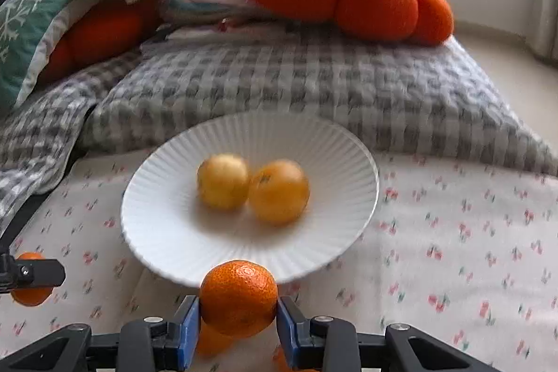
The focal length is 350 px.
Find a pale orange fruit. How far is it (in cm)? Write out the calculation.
Location: (223, 177)
Edge pixels: (223, 154), (223, 210)
Span in pixels = 210 - 154 = 56 px
Actual span ≈ 4.9 cm
Distance = focal length * actual span / span in pixels = 350 * 4.9 / 56 = 30.6 cm
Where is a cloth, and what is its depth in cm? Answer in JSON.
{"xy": [497, 261], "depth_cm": 23.1}
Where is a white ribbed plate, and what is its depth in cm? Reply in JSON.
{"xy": [171, 232], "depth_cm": 27.9}
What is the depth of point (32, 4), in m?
0.41
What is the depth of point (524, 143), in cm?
27.9
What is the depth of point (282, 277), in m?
0.21
